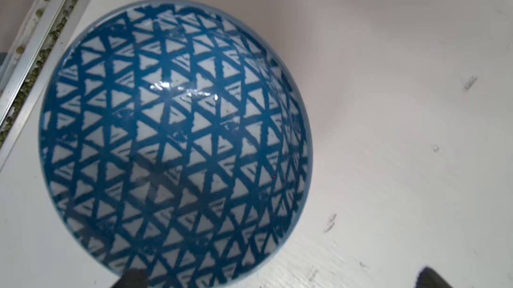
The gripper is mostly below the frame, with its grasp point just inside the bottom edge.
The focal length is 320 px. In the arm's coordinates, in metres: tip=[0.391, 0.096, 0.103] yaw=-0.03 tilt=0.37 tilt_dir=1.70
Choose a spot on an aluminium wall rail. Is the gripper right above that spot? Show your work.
Aluminium wall rail: pixel (31, 60)
Where the gripper would land: (280, 218)
Error right in the image ≈ -0.196 m
Error up in the image ≈ 0.065 m
Image right, in the arm's axes = (cos(yaw), sin(yaw)) = (cos(-0.03), sin(-0.03)) = (1.000, -0.030)
Image up, in the arm's axes = (-sin(yaw), cos(yaw)) = (0.030, 1.000)
Move = error right × image right + error up × image up = -0.196 × (1.000, -0.030) + 0.065 × (0.030, 1.000) = (-0.194, 0.071) m
Goal = tip + move = (0.391, 0.096) + (-0.194, 0.071) = (0.197, 0.167) m
Length of the move = √((-0.194)² + 0.071²) = 0.207 m
Lined up (within 0.02 m)? 0.207 ≥ 0.02, so no
